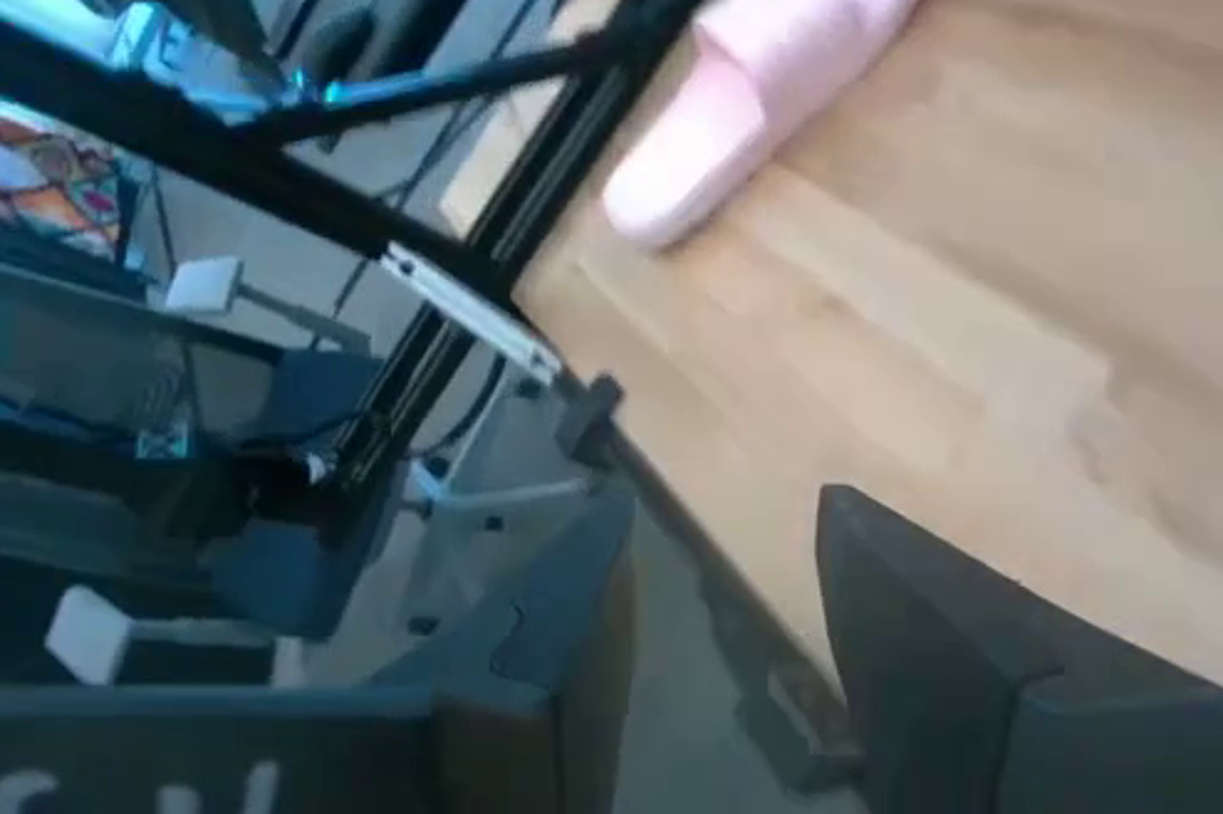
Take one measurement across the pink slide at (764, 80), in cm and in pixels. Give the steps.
True size ~ 9.3 cm
Edge pixels: (701, 12), (804, 123)
Size in pixels = sqrt((804 - 701)**2 + (123 - 12)**2) = 151 px
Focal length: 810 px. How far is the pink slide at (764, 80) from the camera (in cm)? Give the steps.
Depth = focal length * true size / size in pixels = 810 * 9.3 / 151 = 49.9 cm
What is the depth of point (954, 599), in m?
0.072
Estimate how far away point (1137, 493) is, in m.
0.325
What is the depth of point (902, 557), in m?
0.083
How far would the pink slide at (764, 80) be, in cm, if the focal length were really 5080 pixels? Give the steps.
Depth = focal length * true size / size in pixels = 5080 * 9.3 / 151 = 312.9 cm
